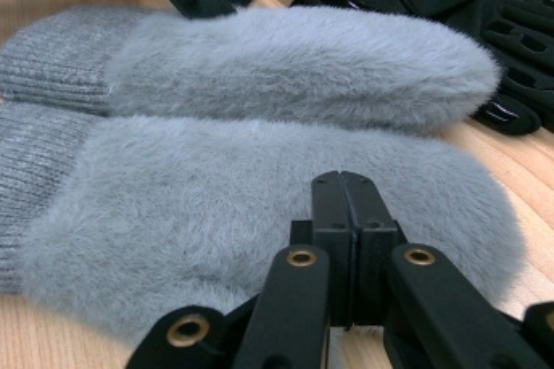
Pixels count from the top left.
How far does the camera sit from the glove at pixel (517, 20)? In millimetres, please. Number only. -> 187
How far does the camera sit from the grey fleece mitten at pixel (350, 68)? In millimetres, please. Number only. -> 130
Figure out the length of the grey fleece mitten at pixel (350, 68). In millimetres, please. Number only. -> 224
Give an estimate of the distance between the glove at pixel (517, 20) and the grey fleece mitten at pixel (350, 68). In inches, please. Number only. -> 4.7
